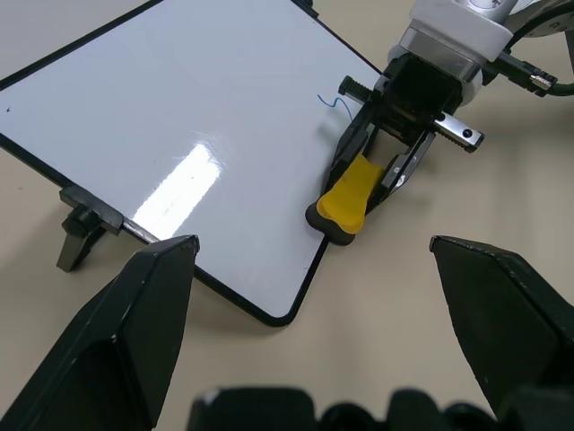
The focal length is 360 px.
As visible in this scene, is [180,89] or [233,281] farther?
[180,89]

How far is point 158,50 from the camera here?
0.746 ft

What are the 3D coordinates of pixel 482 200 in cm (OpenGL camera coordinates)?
(13.6, 1.1, -24.5)

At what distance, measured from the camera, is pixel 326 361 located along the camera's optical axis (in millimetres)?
185

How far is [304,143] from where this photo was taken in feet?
0.851

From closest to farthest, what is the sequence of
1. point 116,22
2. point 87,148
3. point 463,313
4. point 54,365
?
point 54,365, point 463,313, point 87,148, point 116,22

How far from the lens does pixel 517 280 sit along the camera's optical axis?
0.069m

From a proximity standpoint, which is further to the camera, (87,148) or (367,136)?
(367,136)

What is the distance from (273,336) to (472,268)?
13.6 centimetres

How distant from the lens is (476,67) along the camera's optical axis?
0.653ft

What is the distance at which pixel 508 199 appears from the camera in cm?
24.3

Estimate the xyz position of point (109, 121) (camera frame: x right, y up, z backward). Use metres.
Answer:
(-0.097, 0.052, -0.191)

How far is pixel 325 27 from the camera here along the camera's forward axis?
34.6 cm

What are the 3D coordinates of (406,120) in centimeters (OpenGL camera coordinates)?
(8.0, 6.4, -23.6)

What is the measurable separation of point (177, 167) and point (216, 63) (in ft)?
0.314

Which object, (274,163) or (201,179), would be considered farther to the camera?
(274,163)

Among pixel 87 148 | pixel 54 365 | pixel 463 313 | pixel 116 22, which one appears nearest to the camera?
pixel 54 365

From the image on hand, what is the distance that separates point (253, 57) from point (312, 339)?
21.0 centimetres

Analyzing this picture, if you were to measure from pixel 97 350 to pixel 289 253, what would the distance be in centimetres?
15.9

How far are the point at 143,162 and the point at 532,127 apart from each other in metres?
0.300

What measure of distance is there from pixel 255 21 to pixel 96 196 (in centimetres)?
20.6

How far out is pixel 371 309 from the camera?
202 millimetres

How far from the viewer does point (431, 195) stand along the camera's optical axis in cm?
25.3
